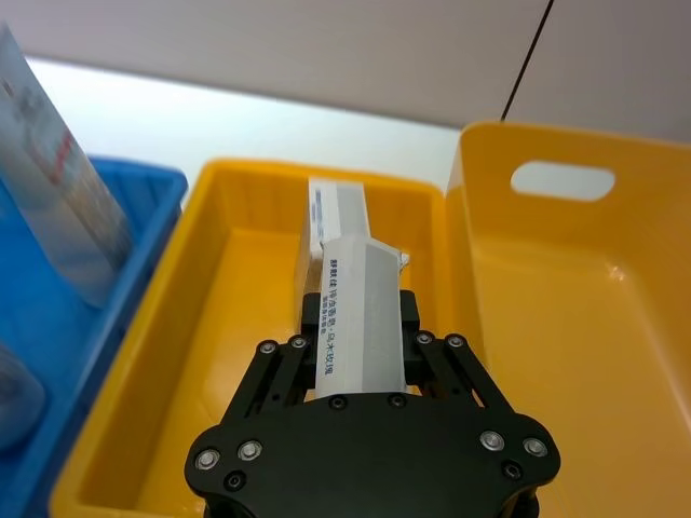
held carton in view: YES
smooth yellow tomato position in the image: not found
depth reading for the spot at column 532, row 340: 32.9 centimeters
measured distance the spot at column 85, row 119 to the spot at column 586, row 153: 47.5 centimeters
